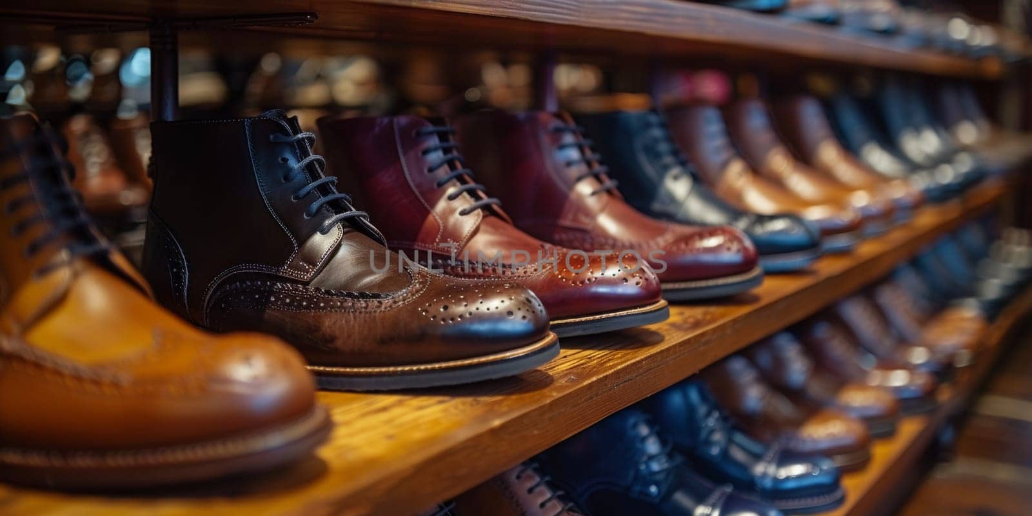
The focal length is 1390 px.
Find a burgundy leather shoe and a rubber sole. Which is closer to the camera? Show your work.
Burgundy leather shoe: at (477, 224), depth ≈ 101.0 cm
Rubber sole: at (438, 369), depth ≈ 85.6 cm
Comparison: 85.6 < 101.0
Closer to the camera: rubber sole
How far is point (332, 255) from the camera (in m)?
0.88
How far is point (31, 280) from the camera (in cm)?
72.6
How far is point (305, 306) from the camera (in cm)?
86.7
